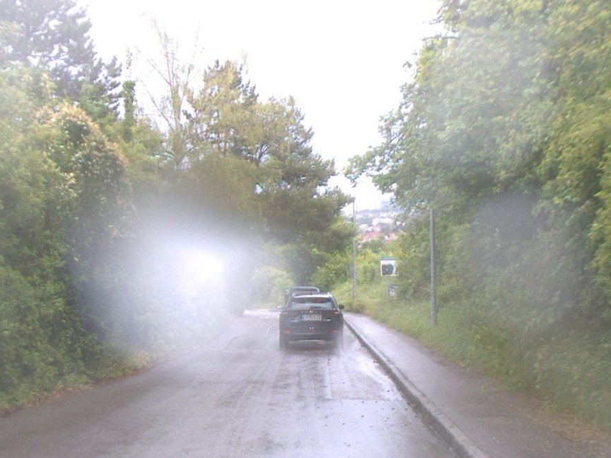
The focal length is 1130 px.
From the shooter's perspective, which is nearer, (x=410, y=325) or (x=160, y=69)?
(x=410, y=325)

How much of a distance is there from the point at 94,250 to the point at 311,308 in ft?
37.5

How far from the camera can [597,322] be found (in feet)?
42.7

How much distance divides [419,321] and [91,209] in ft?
52.5

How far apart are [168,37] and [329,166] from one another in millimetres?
23212

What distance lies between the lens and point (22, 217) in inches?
610

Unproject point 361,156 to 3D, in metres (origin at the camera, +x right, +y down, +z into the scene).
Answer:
(1.19, -1.45, 23.97)

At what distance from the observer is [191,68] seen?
130 ft

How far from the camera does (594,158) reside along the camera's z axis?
408 inches

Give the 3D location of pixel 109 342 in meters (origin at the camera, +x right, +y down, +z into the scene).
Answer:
(-3.24, 1.79, 18.72)

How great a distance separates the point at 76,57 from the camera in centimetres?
5260

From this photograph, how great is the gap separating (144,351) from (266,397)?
6.83 meters

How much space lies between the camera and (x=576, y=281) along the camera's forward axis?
14.2m

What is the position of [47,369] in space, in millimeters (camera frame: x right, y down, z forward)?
(-3727, 1935, 16389)

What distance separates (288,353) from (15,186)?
15788 mm

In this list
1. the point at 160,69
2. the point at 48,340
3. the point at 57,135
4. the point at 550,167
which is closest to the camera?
the point at 550,167

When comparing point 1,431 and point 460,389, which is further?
point 460,389

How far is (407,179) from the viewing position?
23416mm

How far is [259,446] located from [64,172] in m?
5.81

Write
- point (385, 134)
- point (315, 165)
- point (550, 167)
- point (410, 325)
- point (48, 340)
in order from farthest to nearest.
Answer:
point (315, 165)
point (410, 325)
point (385, 134)
point (48, 340)
point (550, 167)

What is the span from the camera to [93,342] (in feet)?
60.7

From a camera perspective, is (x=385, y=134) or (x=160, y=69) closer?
(x=385, y=134)

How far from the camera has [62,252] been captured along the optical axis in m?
17.3
